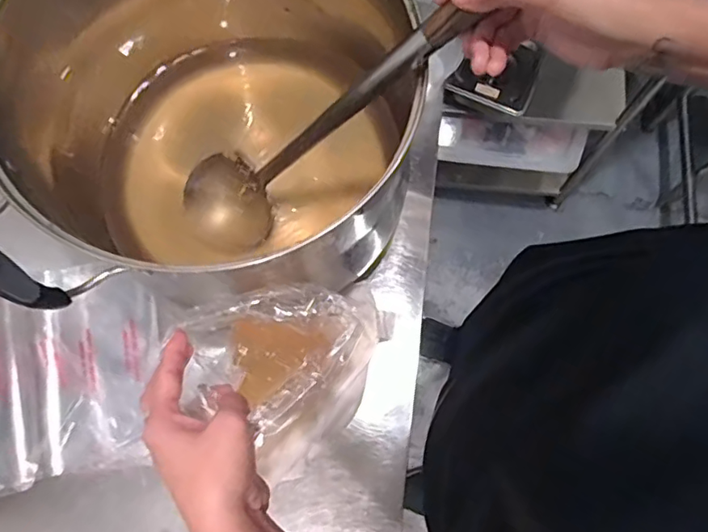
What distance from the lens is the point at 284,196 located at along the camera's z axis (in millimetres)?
628

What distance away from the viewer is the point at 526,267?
43.7 centimetres

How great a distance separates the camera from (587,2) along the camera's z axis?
0.313 meters

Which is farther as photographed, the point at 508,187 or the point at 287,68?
the point at 508,187

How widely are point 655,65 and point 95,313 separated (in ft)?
1.841

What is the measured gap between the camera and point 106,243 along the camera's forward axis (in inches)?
23.20

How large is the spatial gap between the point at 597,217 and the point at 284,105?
105.4cm

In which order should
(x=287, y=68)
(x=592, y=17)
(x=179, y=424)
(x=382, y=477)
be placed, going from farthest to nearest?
(x=287, y=68) > (x=382, y=477) > (x=179, y=424) > (x=592, y=17)

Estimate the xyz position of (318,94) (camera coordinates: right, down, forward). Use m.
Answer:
(-0.040, -0.202, 0.656)

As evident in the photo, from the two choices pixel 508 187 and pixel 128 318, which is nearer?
pixel 128 318

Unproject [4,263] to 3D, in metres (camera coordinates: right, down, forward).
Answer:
(-0.218, -0.001, 0.358)

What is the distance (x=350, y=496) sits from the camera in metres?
0.556

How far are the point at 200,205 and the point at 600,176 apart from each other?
45.02 inches

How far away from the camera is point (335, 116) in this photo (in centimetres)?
48.2

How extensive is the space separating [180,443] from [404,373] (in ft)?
0.967

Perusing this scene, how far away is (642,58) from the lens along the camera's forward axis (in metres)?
0.336

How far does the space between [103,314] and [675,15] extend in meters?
0.572

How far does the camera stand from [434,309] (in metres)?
1.353

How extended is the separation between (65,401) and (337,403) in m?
0.284

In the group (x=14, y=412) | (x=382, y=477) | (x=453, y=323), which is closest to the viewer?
(x=14, y=412)

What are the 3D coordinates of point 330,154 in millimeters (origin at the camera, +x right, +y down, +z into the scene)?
(-25, -125, 620)

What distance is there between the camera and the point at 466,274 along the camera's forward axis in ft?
4.574

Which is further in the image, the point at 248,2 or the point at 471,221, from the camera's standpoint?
the point at 471,221
